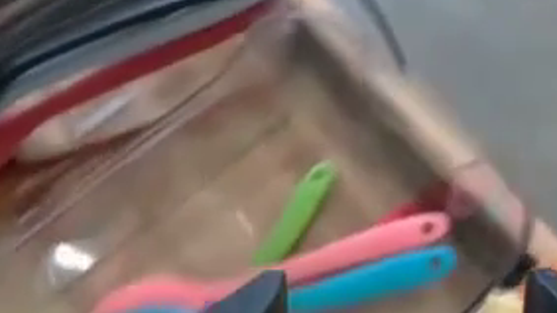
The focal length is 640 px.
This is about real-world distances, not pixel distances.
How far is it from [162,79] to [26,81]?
0.09 meters

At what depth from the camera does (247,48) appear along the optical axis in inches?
17.58

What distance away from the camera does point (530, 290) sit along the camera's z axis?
101 millimetres

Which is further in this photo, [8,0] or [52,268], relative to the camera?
[8,0]

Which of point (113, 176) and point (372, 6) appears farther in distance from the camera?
point (372, 6)

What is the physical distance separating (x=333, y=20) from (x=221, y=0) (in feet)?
0.39

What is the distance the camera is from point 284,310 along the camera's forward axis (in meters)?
0.10

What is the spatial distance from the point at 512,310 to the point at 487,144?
1.09 m

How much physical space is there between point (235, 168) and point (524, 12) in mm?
1205

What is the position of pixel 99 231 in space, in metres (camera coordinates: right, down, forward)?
(-0.108, 0.046, 0.407)

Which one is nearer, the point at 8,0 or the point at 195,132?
the point at 195,132

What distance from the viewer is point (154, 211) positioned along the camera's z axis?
15.93 inches

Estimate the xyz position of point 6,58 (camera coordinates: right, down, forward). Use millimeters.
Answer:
(-149, -54, 382)

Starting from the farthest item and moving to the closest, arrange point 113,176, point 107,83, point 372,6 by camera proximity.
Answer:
point 372,6 → point 113,176 → point 107,83

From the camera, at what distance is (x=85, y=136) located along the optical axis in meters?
0.44

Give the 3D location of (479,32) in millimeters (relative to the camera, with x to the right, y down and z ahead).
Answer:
(450, -277, 1405)

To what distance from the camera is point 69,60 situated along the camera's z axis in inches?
14.59

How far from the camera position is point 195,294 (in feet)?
1.18

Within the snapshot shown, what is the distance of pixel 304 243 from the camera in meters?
0.37

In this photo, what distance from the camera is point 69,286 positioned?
39.4cm

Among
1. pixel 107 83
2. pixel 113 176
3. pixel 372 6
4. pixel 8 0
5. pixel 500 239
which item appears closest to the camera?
pixel 500 239

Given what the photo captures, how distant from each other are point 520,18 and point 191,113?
1174 millimetres
